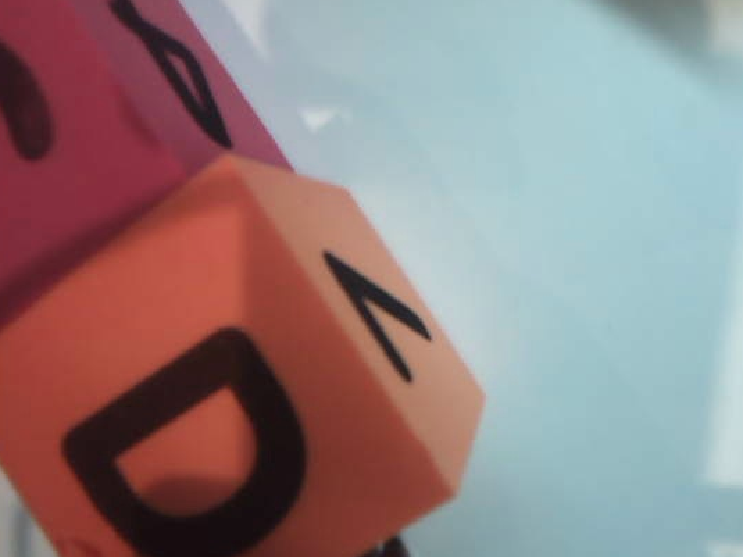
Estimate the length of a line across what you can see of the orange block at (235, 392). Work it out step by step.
Actual span: about 6.8 cm
Edges: (39, 520), (407, 281)
Span in pixels = sqrt((407 - 39)^2 + (520 - 281)^2) = 439 px
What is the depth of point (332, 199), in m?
0.113
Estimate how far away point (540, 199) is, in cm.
12.4
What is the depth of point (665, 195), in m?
0.121
